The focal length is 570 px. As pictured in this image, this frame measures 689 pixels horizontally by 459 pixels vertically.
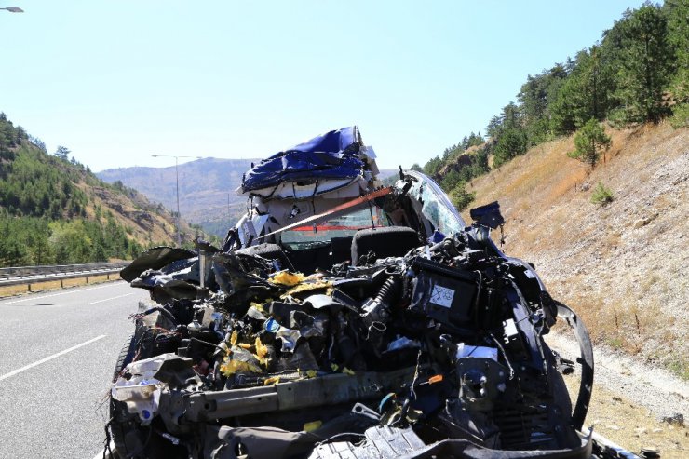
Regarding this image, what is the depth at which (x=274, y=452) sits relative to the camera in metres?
3.06

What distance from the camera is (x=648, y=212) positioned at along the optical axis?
15.1m

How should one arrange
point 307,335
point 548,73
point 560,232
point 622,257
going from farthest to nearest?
point 548,73
point 560,232
point 622,257
point 307,335

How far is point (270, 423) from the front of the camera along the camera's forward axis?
3471 millimetres

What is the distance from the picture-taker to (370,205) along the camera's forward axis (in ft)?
23.8

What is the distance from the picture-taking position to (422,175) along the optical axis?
22.0ft

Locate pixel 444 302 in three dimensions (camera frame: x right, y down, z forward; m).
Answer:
(0.69, 0.50, 3.92)

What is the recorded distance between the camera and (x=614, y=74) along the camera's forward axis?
105ft

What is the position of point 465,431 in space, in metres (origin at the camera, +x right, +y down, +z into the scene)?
(0.66, 1.11, 3.12)

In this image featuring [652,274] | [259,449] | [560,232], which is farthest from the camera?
[560,232]

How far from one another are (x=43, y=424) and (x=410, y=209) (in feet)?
15.1

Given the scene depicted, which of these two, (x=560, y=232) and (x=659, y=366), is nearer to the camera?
(x=659, y=366)

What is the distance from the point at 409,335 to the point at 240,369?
120 cm

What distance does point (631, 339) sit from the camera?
941cm

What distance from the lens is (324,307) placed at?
379 cm

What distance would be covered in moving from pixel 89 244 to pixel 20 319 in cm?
6037

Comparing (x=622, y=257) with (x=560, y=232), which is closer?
(x=622, y=257)

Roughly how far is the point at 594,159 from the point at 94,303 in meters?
22.4

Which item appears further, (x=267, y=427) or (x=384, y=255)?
(x=384, y=255)

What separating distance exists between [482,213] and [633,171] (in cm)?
1881

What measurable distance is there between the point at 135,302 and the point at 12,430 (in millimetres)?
13554

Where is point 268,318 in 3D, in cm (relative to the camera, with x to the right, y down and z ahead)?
(-53, 62, 397)

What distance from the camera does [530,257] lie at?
19859 mm
